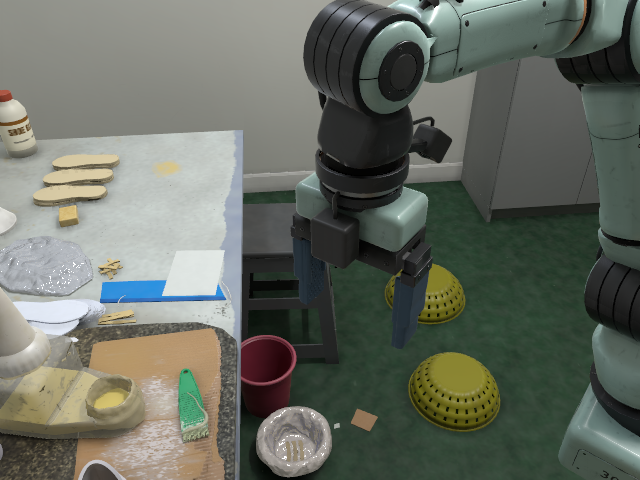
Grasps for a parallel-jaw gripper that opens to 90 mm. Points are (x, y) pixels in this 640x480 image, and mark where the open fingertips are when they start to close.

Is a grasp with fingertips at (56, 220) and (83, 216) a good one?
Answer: Yes

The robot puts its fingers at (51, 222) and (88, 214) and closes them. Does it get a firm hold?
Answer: Yes

